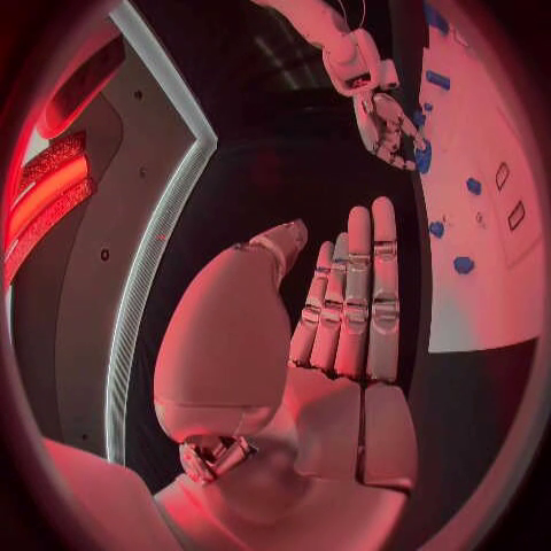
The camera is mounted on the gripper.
- the spot at (179, 223) to the spot at (308, 202) depth separation (meters): 0.310
- the spot at (177, 169) to the spot at (158, 285) depth separation (meters): 0.218
- the spot at (262, 110) to the spot at (173, 223) depth separation (meters): 0.181
- the spot at (167, 261) depth (meters): 1.064
